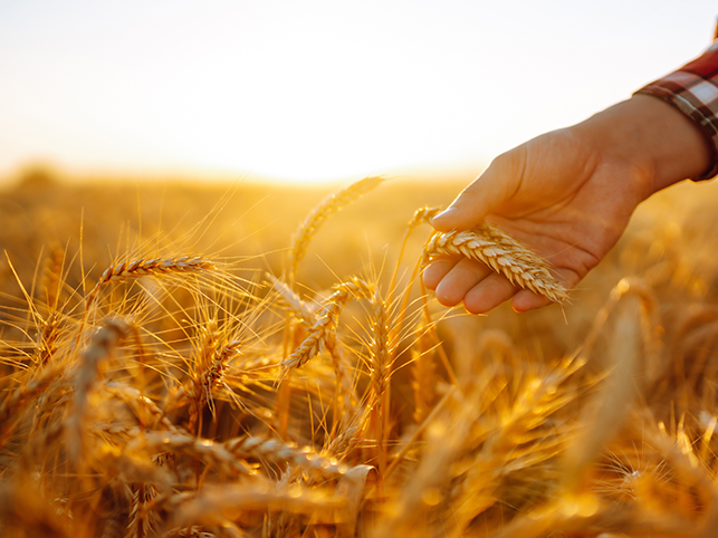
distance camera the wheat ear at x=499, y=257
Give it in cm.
The camera is 23.9 centimeters from the wheat ear at x=499, y=257.
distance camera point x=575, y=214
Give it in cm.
The camera is 34.2 centimeters from point x=575, y=214.
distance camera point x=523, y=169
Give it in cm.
The camera is 30.4 centimeters from point x=523, y=169.
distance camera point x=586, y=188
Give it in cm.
The camera is 34.3 centimeters from point x=586, y=188.
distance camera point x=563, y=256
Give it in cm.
The camera is 33.7 centimeters from point x=563, y=256.
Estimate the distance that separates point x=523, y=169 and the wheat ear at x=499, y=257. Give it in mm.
Looks like 94 millimeters.
